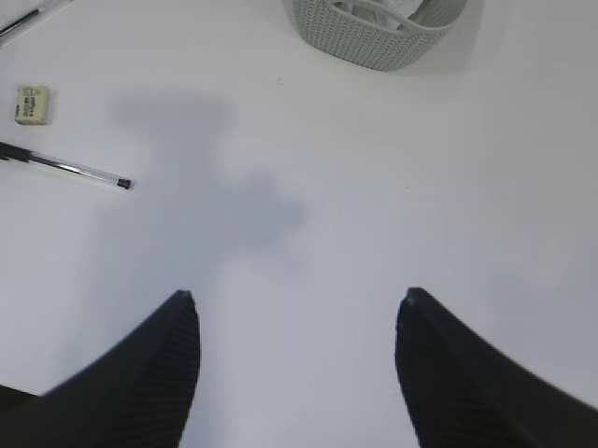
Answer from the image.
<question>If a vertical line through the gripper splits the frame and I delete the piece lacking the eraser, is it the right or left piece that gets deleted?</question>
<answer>right</answer>
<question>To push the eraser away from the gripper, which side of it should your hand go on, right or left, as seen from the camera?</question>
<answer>right</answer>
